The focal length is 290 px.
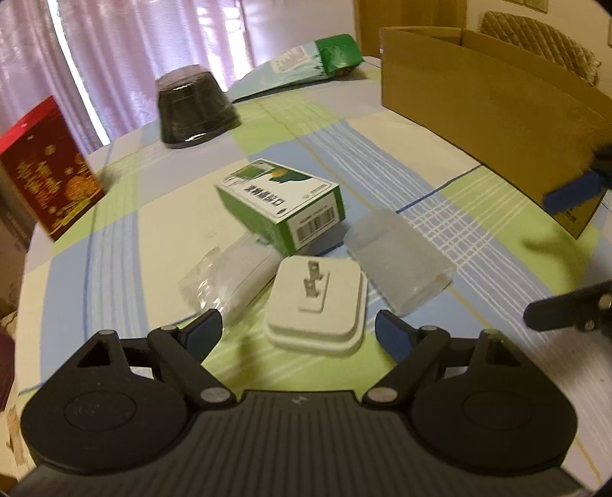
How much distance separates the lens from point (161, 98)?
0.338 meters

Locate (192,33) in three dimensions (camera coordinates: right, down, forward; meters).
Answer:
(-0.480, -0.943, 0.954)

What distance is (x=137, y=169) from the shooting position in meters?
0.354

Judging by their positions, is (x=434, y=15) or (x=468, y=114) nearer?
(x=468, y=114)

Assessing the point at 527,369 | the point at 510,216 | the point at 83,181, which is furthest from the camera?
the point at 83,181

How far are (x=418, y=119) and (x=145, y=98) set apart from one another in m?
1.239

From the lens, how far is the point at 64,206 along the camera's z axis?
0.274 m

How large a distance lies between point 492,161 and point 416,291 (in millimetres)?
205

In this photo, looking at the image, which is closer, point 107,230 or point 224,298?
point 224,298

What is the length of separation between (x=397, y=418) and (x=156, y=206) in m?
0.313

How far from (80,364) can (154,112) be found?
4.564ft

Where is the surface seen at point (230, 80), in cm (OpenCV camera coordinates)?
(-34.0, -79.4, 119.5)

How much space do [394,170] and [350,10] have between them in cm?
54.5

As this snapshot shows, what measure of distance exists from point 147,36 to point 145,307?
129.0 cm

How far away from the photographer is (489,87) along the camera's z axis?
0.695ft

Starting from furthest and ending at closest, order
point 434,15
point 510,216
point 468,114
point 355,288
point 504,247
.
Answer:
point 434,15
point 468,114
point 510,216
point 504,247
point 355,288

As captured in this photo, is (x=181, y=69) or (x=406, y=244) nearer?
(x=406, y=244)

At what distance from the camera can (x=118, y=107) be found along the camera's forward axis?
100.9 cm

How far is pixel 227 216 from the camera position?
0.869ft

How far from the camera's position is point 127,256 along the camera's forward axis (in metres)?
0.247

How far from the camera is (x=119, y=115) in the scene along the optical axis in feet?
3.396

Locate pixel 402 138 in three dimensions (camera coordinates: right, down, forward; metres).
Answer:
(0.127, -0.131, 0.322)

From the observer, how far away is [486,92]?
0.219 metres
